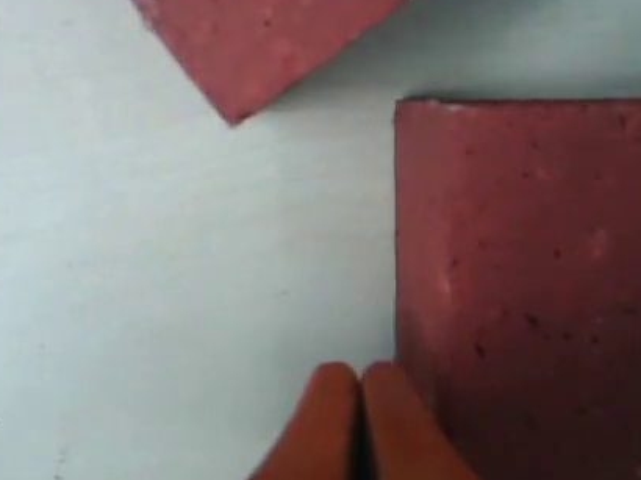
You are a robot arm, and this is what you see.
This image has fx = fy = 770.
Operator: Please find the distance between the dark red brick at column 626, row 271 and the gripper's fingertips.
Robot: 1.8 in in a straight line.
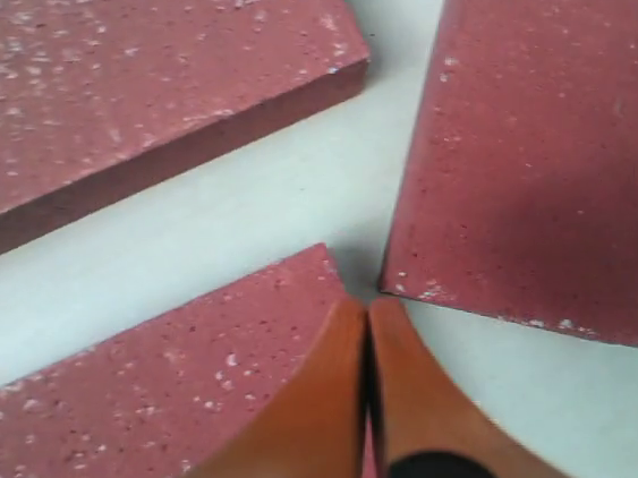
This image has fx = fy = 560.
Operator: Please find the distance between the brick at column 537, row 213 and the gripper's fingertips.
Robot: 5.7 in in a straight line.
